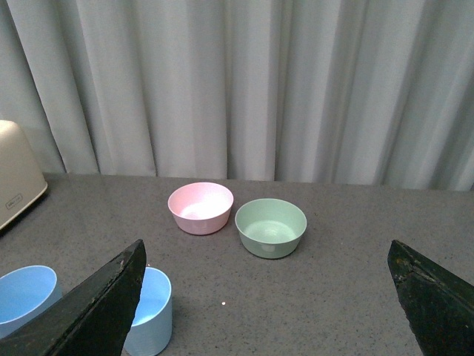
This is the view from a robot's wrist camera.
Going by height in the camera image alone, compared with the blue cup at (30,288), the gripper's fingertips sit higher.
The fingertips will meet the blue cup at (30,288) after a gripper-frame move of 26.1 cm to the left, 22.3 cm down and 16.7 cm forward.
